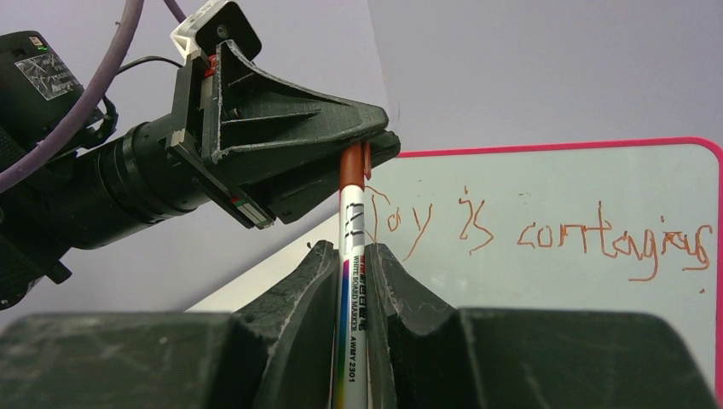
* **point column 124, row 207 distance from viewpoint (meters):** 0.215
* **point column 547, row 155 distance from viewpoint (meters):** 0.350
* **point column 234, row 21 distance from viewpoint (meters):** 0.260
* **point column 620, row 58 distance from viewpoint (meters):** 0.526
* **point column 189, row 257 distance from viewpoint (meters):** 0.681
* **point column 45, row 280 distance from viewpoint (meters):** 0.542
